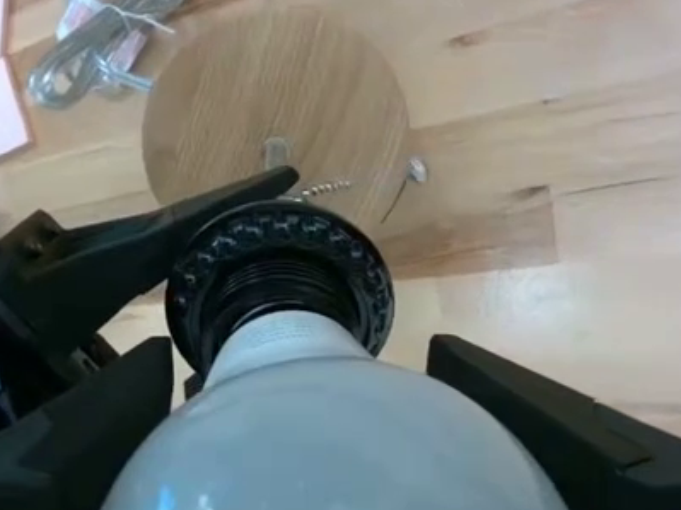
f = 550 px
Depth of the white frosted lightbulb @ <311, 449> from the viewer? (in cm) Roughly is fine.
6 cm.
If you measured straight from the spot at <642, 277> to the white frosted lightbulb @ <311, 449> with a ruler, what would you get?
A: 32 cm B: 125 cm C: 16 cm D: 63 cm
A
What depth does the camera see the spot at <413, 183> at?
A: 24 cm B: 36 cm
B
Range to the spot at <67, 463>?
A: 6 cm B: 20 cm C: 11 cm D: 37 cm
A
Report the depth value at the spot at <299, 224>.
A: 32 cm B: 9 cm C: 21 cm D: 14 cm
D
